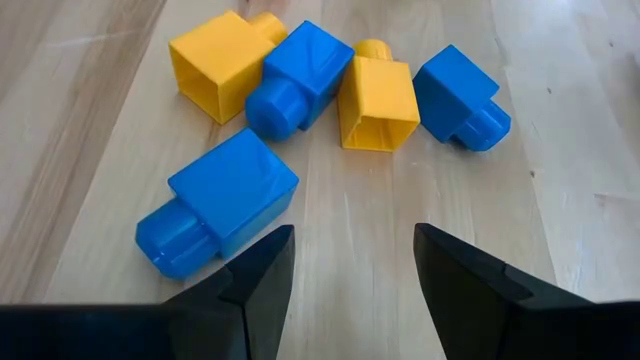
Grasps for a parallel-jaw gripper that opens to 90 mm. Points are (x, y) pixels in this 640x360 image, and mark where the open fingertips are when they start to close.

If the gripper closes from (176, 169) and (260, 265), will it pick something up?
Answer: Yes

